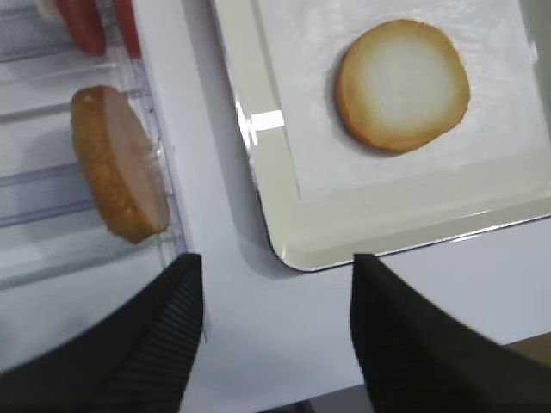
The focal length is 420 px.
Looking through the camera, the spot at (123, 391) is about 0.061 m away.
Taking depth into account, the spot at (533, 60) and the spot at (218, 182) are 0.262 m apart.
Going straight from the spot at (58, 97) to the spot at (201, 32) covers 0.112 m.
